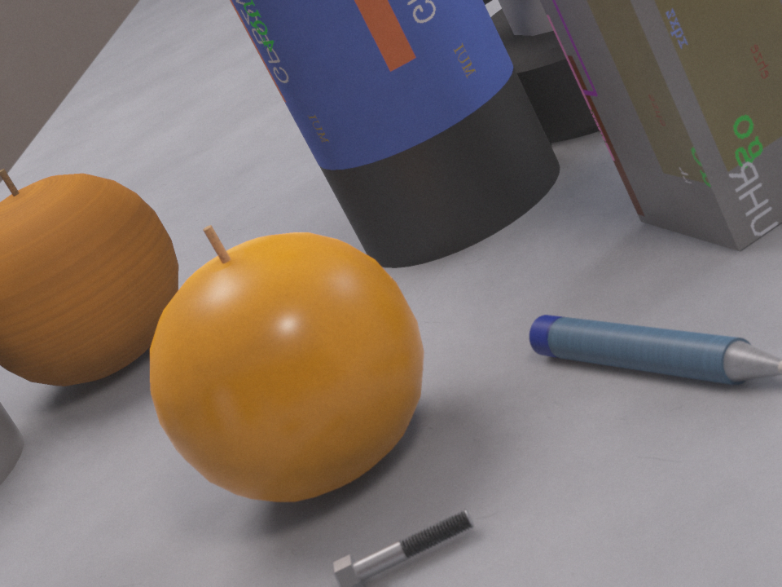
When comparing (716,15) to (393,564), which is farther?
(716,15)

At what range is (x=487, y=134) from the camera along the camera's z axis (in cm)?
50.2

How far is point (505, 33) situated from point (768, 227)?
7.75 inches

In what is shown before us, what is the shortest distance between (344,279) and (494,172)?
0.139 m

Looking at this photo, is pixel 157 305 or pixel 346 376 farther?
pixel 157 305

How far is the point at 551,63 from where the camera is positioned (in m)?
0.537

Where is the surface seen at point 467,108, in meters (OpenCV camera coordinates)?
(0.025, -0.061, 0.497)

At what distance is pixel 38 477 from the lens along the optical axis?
1.678ft

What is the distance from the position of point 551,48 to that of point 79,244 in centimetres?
17.9

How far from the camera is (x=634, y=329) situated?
0.379 meters

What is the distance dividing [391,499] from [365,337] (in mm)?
43

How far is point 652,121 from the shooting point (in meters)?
0.415

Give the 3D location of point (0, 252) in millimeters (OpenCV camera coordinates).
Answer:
(-136, -14, 528)

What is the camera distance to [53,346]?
1.741 ft

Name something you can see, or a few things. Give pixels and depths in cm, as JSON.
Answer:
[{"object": "bolt", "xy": [398, 551], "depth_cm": 35.2}]

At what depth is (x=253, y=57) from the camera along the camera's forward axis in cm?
95.9

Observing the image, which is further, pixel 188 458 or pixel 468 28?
pixel 468 28

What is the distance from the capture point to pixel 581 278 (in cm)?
44.8
